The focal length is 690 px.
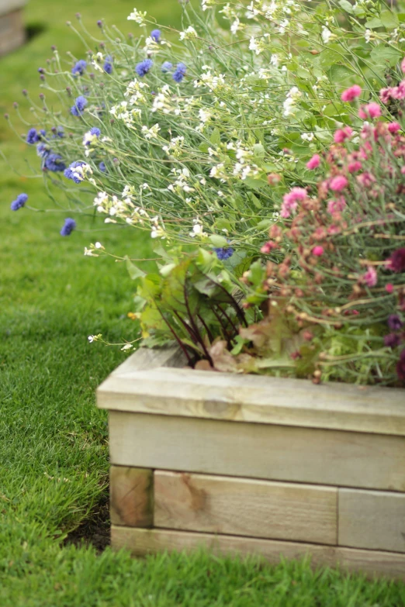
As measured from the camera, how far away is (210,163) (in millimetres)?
2383

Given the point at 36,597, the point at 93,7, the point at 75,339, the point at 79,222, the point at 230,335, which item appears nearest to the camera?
the point at 36,597

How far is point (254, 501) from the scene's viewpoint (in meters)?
1.70

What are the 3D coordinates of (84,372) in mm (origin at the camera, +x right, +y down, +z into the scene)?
(-494, 288, 2895)

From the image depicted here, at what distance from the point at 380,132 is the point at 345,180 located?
22 centimetres

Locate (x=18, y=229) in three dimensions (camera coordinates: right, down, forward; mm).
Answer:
(-1352, -541, 5090)

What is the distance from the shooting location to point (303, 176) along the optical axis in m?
2.26

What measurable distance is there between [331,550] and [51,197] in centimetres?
190

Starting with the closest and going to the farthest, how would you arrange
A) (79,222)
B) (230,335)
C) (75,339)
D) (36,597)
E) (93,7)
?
(36,597), (230,335), (75,339), (79,222), (93,7)

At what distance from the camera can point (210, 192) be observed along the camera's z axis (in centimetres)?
246

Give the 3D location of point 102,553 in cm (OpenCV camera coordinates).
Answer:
(-25, 64, 176)

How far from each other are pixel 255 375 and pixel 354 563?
52 centimetres

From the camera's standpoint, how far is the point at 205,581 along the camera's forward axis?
5.43 feet

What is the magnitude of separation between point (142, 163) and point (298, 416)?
1.59 metres

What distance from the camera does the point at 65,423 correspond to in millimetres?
2512

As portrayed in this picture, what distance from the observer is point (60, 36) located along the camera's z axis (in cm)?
1022

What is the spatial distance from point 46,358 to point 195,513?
1458 mm

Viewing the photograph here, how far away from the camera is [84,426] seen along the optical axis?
252 cm

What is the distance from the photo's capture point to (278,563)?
1739 millimetres

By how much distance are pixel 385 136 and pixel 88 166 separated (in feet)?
3.00

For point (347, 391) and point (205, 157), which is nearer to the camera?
point (347, 391)
